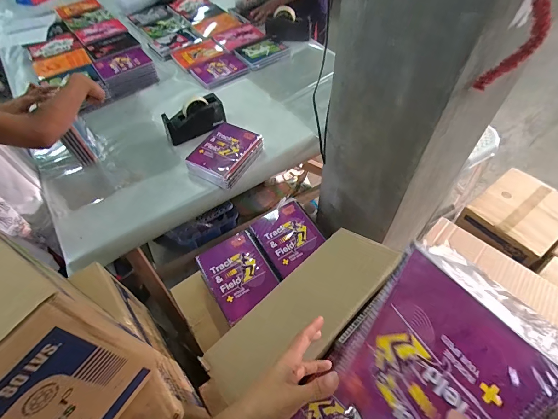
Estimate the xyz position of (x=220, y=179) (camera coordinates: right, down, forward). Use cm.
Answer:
(-18.1, -9.2, 96.0)

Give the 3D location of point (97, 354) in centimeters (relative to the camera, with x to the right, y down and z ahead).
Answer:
(-20.2, 16.1, 34.8)

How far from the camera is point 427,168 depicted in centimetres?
71.7

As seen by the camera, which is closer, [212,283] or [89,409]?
[89,409]

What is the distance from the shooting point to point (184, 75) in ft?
4.533

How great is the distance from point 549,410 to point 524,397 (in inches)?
0.53

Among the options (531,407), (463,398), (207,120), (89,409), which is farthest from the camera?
(207,120)

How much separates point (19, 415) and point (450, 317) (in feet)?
1.303

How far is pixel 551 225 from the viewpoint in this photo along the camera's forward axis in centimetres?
150.2

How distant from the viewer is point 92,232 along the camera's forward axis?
2.939 ft

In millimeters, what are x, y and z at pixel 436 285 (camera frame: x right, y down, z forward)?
(142, 68, 281)

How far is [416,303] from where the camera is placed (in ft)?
0.974

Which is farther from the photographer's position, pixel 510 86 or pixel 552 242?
pixel 552 242

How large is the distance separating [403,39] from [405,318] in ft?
1.598

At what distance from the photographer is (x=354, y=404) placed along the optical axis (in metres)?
0.568

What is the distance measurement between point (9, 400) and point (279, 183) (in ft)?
4.939

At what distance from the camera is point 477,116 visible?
2.284 feet

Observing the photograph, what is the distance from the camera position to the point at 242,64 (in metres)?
1.444

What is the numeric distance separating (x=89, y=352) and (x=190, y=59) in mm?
1480

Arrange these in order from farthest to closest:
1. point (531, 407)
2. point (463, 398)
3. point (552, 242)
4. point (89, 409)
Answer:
point (552, 242) → point (89, 409) → point (463, 398) → point (531, 407)

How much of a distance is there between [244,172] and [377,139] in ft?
1.438

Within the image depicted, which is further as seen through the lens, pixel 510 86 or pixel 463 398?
pixel 510 86

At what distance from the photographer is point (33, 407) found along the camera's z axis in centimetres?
30.0
